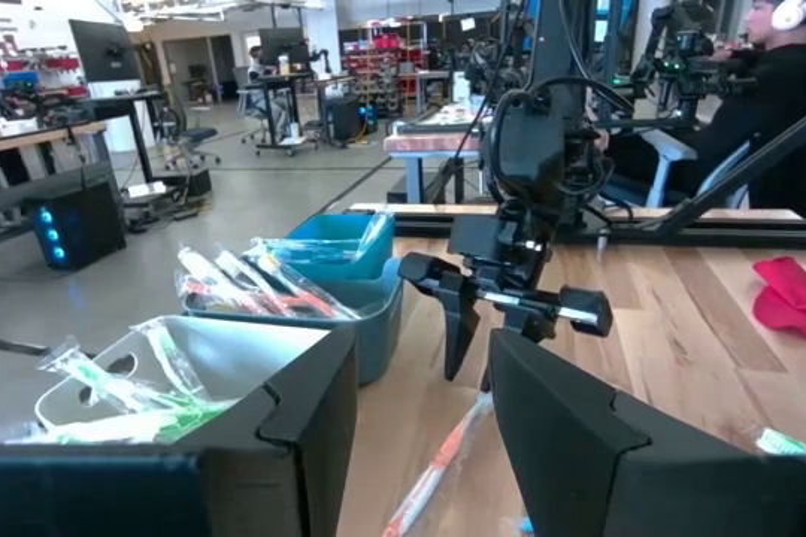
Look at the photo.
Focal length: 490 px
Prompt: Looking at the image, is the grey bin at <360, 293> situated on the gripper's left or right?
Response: left

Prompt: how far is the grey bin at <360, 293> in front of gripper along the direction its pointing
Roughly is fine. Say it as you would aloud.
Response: thirty-nine centimetres

